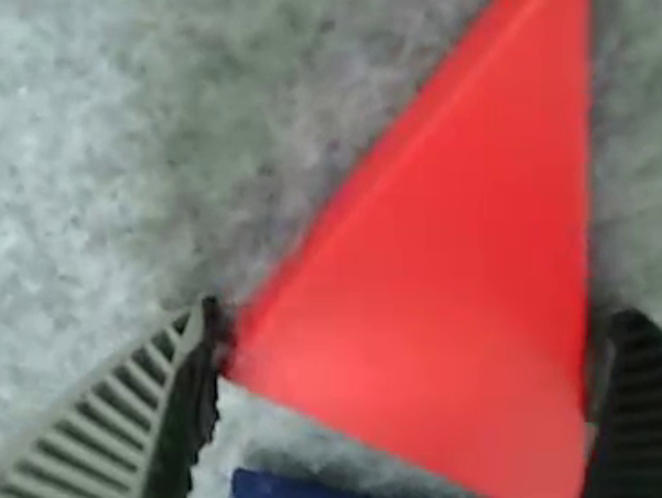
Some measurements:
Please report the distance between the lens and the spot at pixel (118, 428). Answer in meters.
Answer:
0.095m.
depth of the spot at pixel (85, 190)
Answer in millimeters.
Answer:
102mm.
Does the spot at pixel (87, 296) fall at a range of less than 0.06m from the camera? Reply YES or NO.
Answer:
NO.
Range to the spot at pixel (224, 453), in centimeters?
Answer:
13.4cm.
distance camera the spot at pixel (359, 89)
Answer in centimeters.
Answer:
9.6cm.
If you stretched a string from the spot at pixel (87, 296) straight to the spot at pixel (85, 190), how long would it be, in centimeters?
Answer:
1.7cm.
